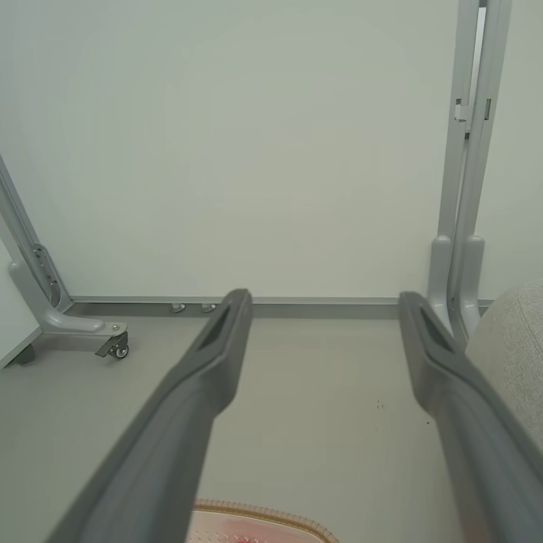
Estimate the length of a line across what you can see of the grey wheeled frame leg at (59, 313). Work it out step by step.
Actual size ≈ 27.5 cm
Opposite edges: (17, 288), (127, 353)
Size in pixels = √((127 - 17)² + (353 - 288)²) = 128 px
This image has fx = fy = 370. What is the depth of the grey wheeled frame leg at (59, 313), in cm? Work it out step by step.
Distance = focal length × actual size / size in pixels = 370 × 27.5 / 128 = 79.5 cm
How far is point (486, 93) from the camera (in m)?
0.630
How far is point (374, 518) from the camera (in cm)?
52.8
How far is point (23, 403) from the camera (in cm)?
77.4
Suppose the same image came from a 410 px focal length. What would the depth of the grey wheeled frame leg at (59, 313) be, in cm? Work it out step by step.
Distance = focal length × actual size / size in pixels = 410 × 27.5 / 128 = 88.1 cm
